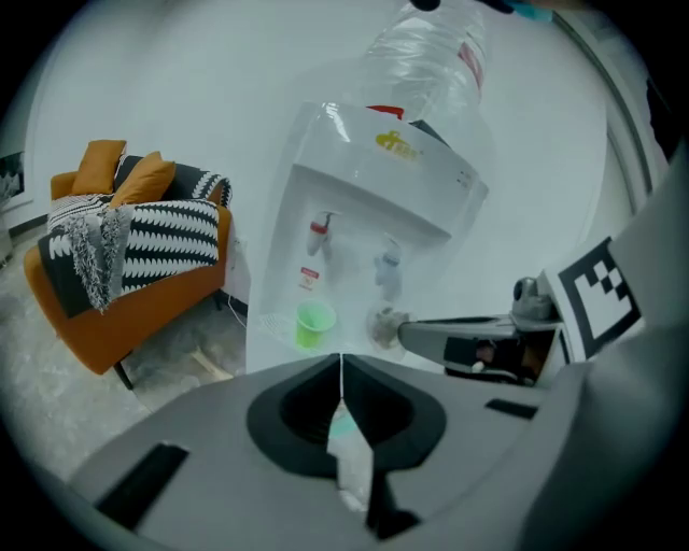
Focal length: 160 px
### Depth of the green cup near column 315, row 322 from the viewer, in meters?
0.31 meters

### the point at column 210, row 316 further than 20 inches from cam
yes

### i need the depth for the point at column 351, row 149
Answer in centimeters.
18 centimeters

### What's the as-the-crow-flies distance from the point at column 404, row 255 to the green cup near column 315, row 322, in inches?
8 inches

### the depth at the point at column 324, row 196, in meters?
0.24 meters

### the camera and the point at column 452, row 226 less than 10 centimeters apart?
no

